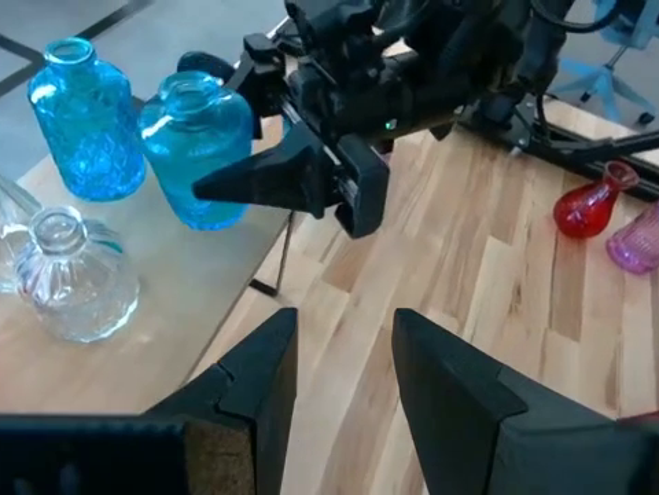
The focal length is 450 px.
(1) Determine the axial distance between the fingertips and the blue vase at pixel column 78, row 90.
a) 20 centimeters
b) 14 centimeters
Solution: a
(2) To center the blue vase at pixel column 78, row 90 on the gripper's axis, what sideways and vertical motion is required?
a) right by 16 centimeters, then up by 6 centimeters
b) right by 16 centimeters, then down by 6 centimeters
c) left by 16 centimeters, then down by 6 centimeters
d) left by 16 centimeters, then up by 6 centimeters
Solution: d
